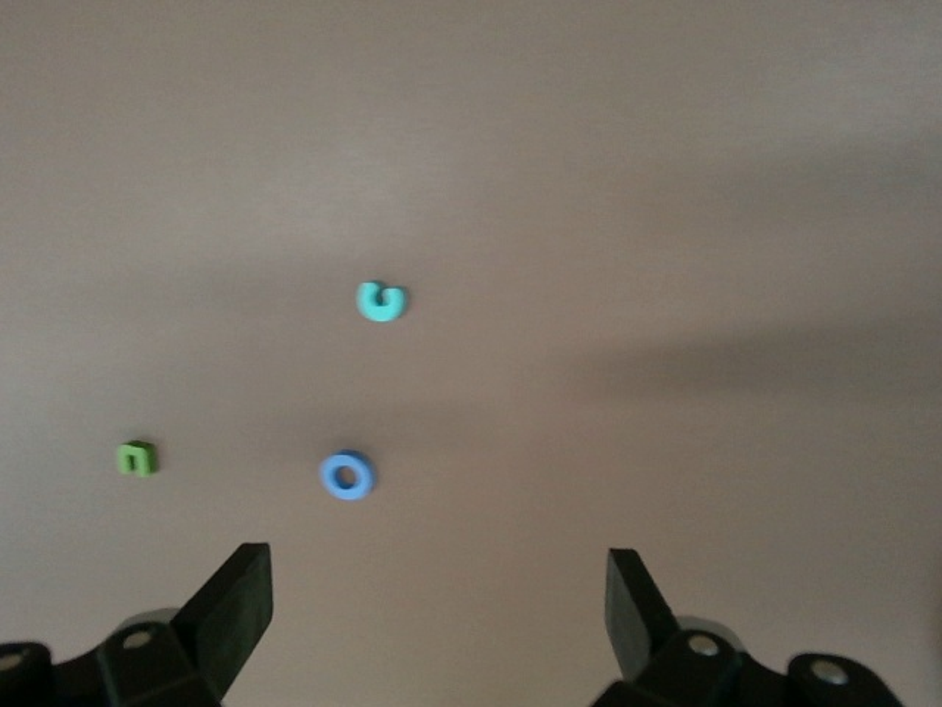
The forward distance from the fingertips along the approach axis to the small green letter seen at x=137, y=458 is 0.231 meters.
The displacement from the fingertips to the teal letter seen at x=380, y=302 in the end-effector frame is 0.045 meters to the left, 0.080 meters up and 0.176 meters forward.
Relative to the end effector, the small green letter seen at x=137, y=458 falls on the left.
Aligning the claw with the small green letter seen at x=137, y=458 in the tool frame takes 0.227 meters to the left and 0.028 meters down.
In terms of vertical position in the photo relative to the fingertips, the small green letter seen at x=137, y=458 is further up.
